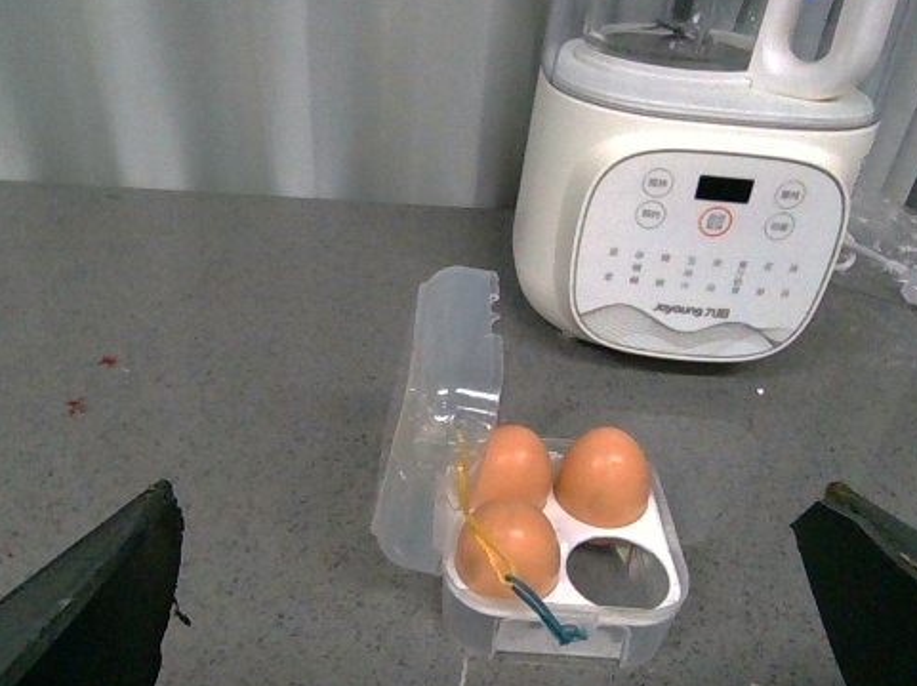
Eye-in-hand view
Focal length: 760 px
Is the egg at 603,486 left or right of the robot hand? Right, judging by the image.
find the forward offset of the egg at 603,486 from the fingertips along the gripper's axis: Around 175 mm forward.
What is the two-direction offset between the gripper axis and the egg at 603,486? Go 69 mm right and 144 mm down.
